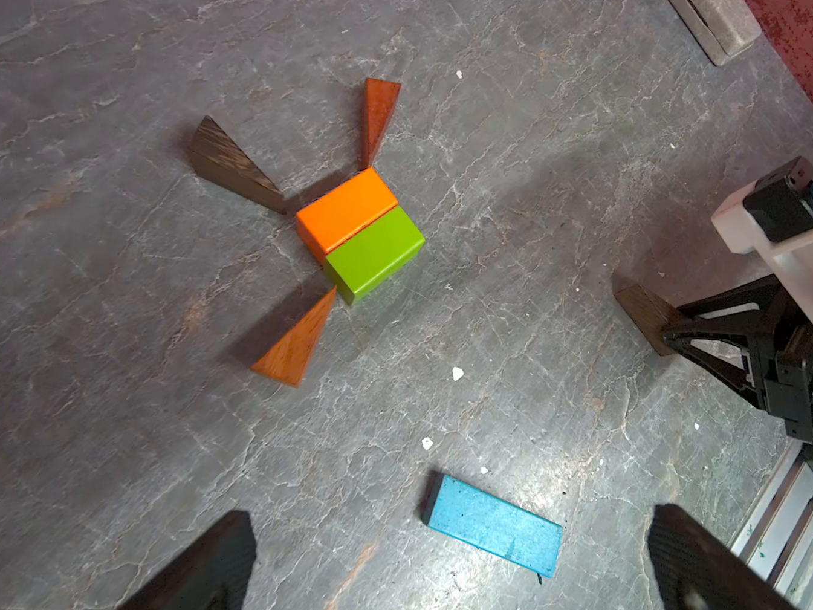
Operator: Please report the left/right offset of the reddish wedge at (378,115) from the gripper. Measure in metres.
Robot: 0.052 metres left.
Operator: Gripper-to-orange block at (346,210) alignment offset, please. Measure in metres.
Robot: 0.067 metres left, 0.016 metres up.
Operator: Along the approach direction, how far is the blue bar past the fingertips? Measure in metres.
Robot: 0.106 metres.
Operator: left or right of the jaws: the green block at (372,248)
Robot: Left.
Operator: Distance between end-effector fingertips and the orange-brown wedge at (294,343)? Measure in metres.
Robot: 0.165 metres.
Operator: Right or left: which way to slide the gripper toward the blue bar?
Robot: Right.
Operator: Left or right of the claw is the dark brown wedge at (228,167)?
Robot: Left.
